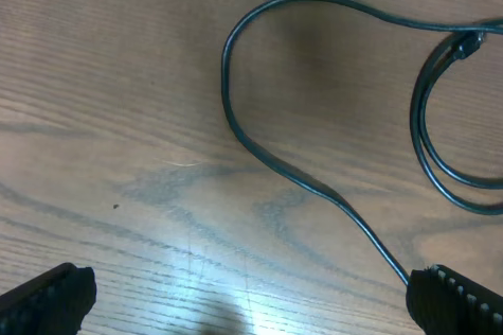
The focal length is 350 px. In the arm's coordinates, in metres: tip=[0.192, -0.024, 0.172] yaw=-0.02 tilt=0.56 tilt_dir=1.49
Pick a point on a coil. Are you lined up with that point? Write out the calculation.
Coil: at (490, 111)
Where the gripper would land: (243, 228)
Gap right in the picture ≈ 0.208 m
Gap up in the picture ≈ 0.099 m
Picture right, in the arm's axes = (cos(yaw), sin(yaw)) = (cos(-0.02), sin(-0.02)) = (1.000, -0.020)
Picture up, in the arm's axes = (-sin(yaw), cos(yaw)) = (0.020, 1.000)
Move = gap right * picture right + gap up * picture up = 0.208 * (1.000, -0.020) + 0.099 * (0.020, 1.000) = (0.210, 0.095) m
Goal = tip + move = (0.192, -0.024) + (0.210, 0.095) = (0.402, 0.071) m
Distance to move = sqrt(0.210^2 + 0.095^2) = 0.230 m
Lined up (within 0.02 m)? 0.230 >= 0.02, so no
